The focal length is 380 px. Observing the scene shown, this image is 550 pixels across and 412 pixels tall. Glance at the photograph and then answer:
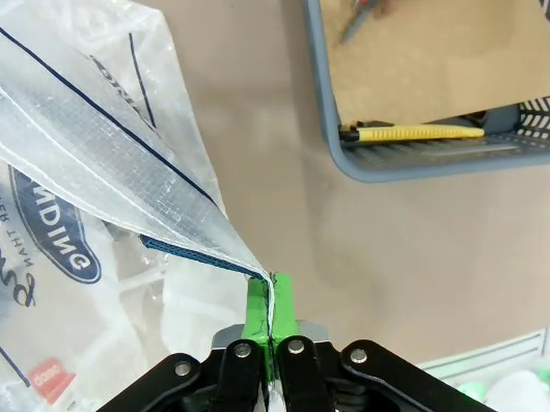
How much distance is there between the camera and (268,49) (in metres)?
0.320

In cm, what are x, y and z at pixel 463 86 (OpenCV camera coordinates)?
(16.2, -10.5, 28.6)

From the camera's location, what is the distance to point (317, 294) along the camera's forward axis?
0.360m

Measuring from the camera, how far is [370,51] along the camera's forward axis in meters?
0.301

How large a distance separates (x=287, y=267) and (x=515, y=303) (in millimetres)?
273

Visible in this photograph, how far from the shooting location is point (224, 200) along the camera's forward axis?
0.343 m

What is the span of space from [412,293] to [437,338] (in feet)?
0.233

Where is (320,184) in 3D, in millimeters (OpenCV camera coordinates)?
(41, -20, 340)

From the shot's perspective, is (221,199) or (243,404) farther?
(221,199)

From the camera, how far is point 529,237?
34.9 cm

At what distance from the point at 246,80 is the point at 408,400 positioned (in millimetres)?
299

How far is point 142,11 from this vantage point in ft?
0.952

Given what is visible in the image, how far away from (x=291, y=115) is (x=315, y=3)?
0.454 ft

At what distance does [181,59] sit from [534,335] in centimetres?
69.2

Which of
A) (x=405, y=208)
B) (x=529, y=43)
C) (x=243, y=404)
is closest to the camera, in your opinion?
(x=243, y=404)

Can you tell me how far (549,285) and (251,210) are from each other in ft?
1.193

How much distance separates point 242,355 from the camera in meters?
0.099

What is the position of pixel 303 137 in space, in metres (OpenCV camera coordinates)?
(0.025, -0.061, 0.332)

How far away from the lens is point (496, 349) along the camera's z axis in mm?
525

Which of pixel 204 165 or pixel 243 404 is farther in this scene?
pixel 204 165

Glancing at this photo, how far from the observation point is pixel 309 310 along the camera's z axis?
36.4 centimetres

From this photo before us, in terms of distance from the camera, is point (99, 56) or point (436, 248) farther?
point (436, 248)

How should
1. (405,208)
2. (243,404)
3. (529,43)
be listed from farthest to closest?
(405,208), (529,43), (243,404)
